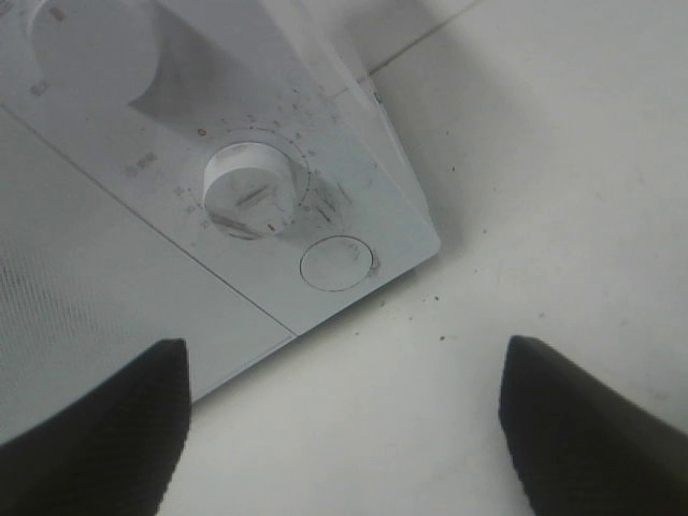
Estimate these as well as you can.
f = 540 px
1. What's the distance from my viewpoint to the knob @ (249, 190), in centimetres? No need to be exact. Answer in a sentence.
Judging by eye, the knob @ (249, 190) is 21 centimeters from the camera.
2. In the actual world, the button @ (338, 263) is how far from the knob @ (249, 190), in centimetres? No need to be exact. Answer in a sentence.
The distance separating the button @ (338, 263) and the knob @ (249, 190) is roughly 7 centimeters.
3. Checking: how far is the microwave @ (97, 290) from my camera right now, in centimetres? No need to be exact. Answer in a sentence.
The depth of the microwave @ (97, 290) is 25 centimeters.
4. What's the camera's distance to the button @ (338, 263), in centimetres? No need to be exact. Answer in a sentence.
Judging by eye, the button @ (338, 263) is 26 centimeters from the camera.
